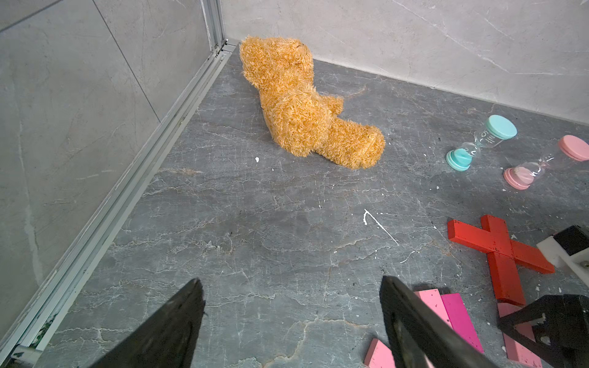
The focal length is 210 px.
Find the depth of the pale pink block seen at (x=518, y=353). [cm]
25 centimetres
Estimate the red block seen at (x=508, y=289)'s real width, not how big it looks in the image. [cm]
4 centimetres
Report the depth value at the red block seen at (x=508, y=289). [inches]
11 inches
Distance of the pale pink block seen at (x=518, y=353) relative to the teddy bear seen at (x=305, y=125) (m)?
0.36 metres
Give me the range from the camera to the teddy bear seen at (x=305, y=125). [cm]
22 centimetres
